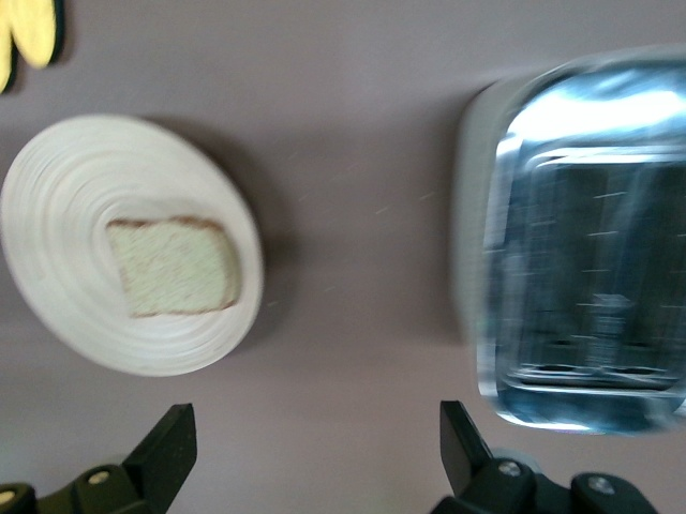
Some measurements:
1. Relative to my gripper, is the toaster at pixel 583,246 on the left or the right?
The answer is right.
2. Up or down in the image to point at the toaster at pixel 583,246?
Looks like up.
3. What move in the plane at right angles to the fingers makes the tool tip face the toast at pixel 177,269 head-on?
0.180 m to the left and 0.011 m up to line up with the toast at pixel 177,269.
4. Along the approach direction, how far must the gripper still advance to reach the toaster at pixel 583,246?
0.101 m in the pointing direction.
